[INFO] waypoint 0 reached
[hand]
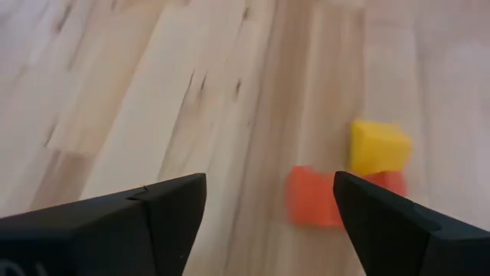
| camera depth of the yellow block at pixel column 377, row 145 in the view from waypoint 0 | 15 cm |
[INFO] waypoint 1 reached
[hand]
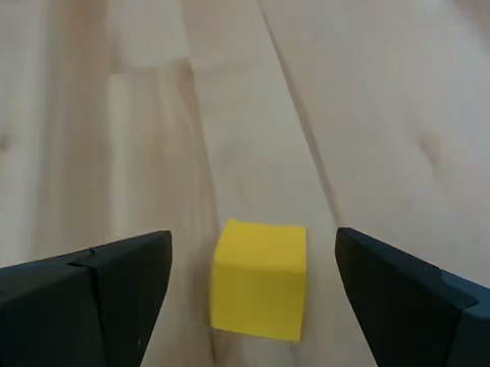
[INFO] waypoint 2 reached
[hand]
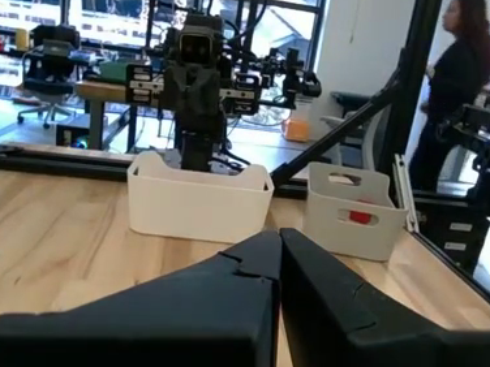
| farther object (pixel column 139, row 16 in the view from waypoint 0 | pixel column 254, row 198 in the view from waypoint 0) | pixel column 139, row 16 in the view from waypoint 0 |
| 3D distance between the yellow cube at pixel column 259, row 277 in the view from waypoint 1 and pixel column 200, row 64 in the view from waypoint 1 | 12 cm |
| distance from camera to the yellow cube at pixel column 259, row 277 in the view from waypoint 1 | 11 cm |
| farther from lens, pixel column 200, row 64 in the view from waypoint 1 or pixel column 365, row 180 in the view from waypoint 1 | pixel column 200, row 64 in the view from waypoint 1 |
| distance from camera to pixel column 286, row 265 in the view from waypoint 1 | 11 cm |
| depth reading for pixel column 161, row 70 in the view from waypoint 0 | 19 cm |
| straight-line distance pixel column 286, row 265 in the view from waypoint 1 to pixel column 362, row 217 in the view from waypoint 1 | 4 cm |
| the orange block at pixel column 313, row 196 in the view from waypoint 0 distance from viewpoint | 15 cm |
